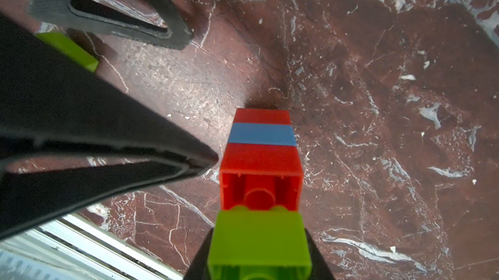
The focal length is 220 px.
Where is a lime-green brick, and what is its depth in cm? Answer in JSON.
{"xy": [259, 254], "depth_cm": 6.8}
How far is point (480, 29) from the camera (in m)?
0.152
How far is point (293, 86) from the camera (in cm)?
17.2
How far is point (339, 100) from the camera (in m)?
0.175
